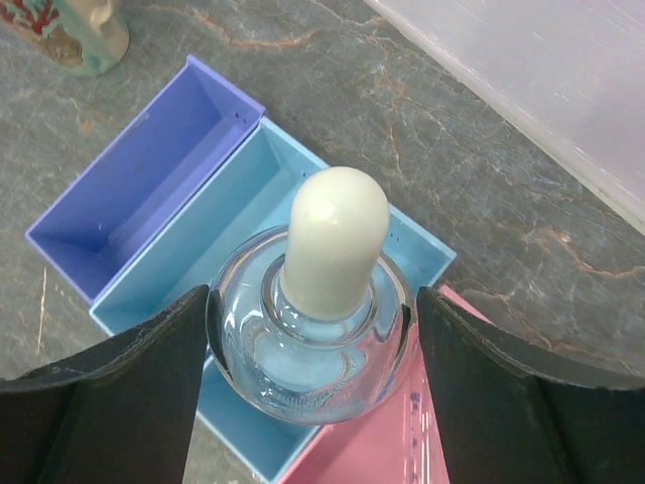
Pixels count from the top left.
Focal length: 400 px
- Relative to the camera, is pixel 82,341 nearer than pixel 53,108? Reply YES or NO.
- YES
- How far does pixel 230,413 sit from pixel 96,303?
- A string stretched from pixel 96,303 to pixel 230,413 would measure 10.9 centimetres.
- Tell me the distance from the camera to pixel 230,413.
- The scene depth at pixel 230,413 is 25.3 centimetres.
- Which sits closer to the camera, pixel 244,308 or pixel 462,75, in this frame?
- Between pixel 244,308 and pixel 462,75, the one that comes first in depth is pixel 244,308.
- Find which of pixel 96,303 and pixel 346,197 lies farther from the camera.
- Between pixel 96,303 and pixel 346,197, the greater distance from the camera belongs to pixel 96,303.
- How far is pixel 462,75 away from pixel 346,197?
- Pixel 462,75 and pixel 346,197 sit about 30.0 centimetres from each other.
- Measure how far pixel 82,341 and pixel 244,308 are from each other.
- Going straight from pixel 82,341 to pixel 244,308 covers 25.3 centimetres.
